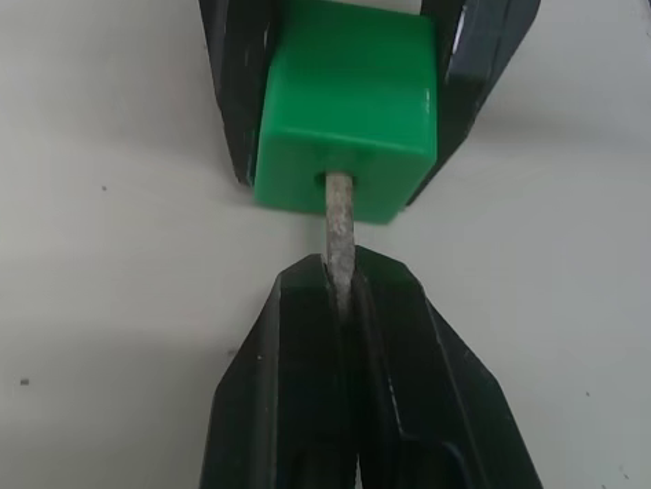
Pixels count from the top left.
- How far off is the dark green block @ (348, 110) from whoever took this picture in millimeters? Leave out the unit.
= 79
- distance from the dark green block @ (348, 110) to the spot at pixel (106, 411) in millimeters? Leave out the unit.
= 57
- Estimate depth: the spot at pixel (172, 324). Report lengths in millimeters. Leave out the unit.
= 87
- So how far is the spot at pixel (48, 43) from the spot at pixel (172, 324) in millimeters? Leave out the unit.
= 66
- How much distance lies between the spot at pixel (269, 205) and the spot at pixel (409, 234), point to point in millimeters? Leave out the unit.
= 27
